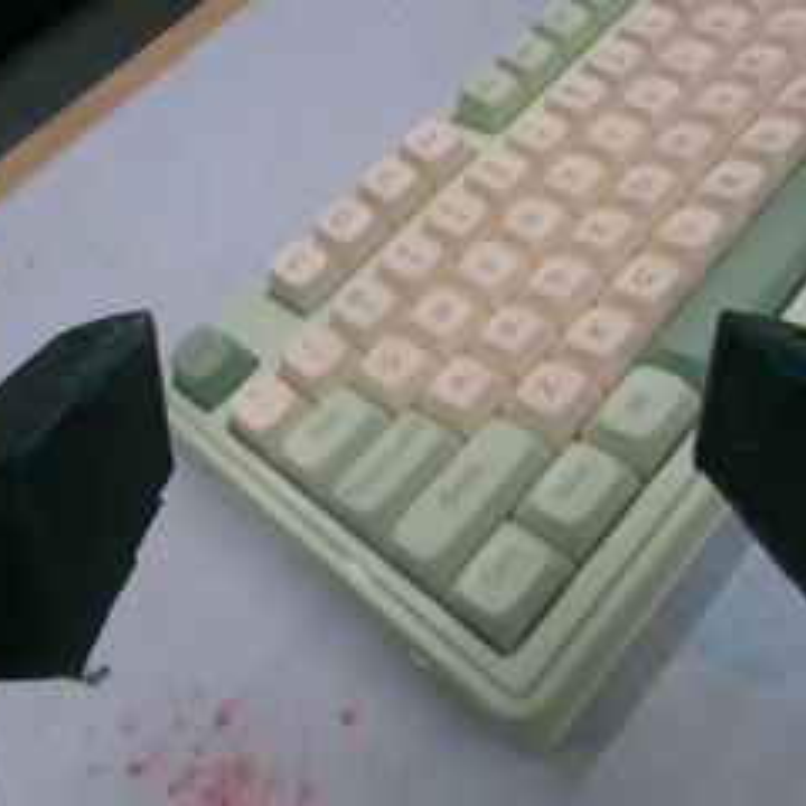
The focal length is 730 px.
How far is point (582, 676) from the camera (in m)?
0.14
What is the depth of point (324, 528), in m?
0.17
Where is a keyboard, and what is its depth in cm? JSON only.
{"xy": [700, 159], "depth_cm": 19.4}
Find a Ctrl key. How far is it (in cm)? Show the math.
Pixel: (502, 592)
Opposite edges: (475, 626), (542, 542)
Size in pixels = sqrt((542 - 475)^2 + (626 - 542)^2) = 107 px
True size ≈ 2.1 cm
Distance = focal length * true size / size in pixels = 730 * 2.1 / 107 = 14.3 cm
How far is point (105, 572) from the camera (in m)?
0.08
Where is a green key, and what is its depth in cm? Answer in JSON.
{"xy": [770, 263], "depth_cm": 16.8}
